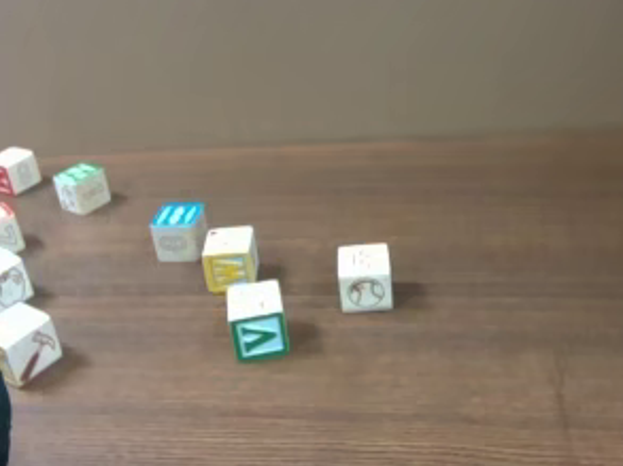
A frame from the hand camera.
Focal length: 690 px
Would choosing the small wooden cube at (20,343) be an error if the request was for whichever of the small wooden cube at (20,343) and the green-faced cube at (256,320) is further left in the image?
Answer: no
If the small wooden cube at (20,343) tows the green-faced cube at (256,320) behind it, which way is the pair heading in the image, right or left?
Answer: left
